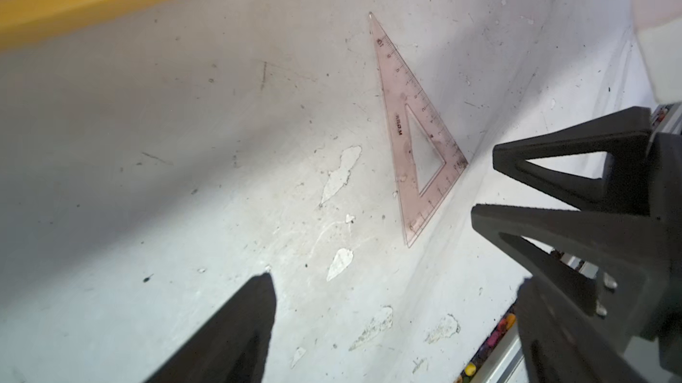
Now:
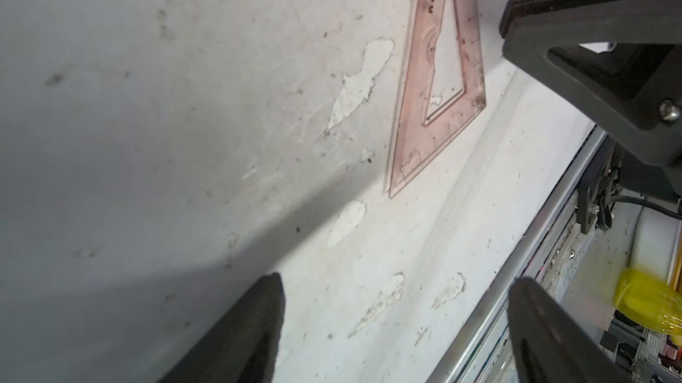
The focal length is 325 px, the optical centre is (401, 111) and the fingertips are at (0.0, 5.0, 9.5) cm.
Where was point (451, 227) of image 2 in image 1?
[434, 273]
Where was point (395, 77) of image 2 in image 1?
[366, 167]
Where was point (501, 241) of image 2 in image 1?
[495, 290]
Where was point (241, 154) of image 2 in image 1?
[271, 220]
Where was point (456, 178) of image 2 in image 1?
[431, 234]
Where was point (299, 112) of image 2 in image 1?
[302, 195]
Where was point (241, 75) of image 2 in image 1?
[270, 179]
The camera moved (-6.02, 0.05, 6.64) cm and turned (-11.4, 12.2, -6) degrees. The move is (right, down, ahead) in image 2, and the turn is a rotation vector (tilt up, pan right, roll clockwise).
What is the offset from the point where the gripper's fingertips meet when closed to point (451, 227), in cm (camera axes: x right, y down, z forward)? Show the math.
In image 1: (434, 273)
Lens distortion: small
Corrected for the turn = (434, 273) rotated by (11.4, -12.2, 6) degrees = (352, 198)
Shift in x = 352 - 451 = -99 px
Pixels from centre = 352 - 401 = -49 px
Depth = (focal length * move right - pixels from centre * move ahead) / shift = (325 * (-6.02) - (-49) * 6.64) / (-99) = (-1956.5 - (-325.36)) / (-99) = -1631.14 / (-99) = 16.5 cm
Right of the camera ~ 2.6 cm
Down from the camera ~ 5.6 cm
From the fingertips = (right, down, depth) - fingertips = (2.6, 5.6, 16.5) - (0.0, 5.0, 9.5) = (2.6, 0.6, 7.0) cm
If I closed now, would that point be between the fingertips? no
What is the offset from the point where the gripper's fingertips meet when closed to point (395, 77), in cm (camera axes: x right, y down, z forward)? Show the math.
In image 1: (366, 167)
Lens distortion: small
Corrected for the turn = (366, 167) rotated by (11.4, -12.2, 6) degrees = (292, 95)
Shift in x = 292 - 395 = -103 px
Pixels from centre = 292 - 401 = -109 px
Depth = (focal length * move right - pixels from centre * move ahead) / shift = (325 * (-6.02) - (-109) * 6.64) / (-103) = (-1956.5 - (-723.76)) / (-103) = -1232.74 / (-103) = 12.0 cm
Right of the camera = (x - centre x) * depth / focal length = (395 - 401) * 12.0 / 325 = -0.2 cm
Down from the camera = (y - centre y) * depth / focal length = (77 - 111) * 12.0 / 325 = -1.3 cm
From the fingertips = (right, down, depth) - fingertips = (-0.2, -1.3, 12.0) - (0.0, 5.0, 9.5) = (-0.2, -6.3, 2.5) cm
If I closed now, would that point be between the fingertips? no
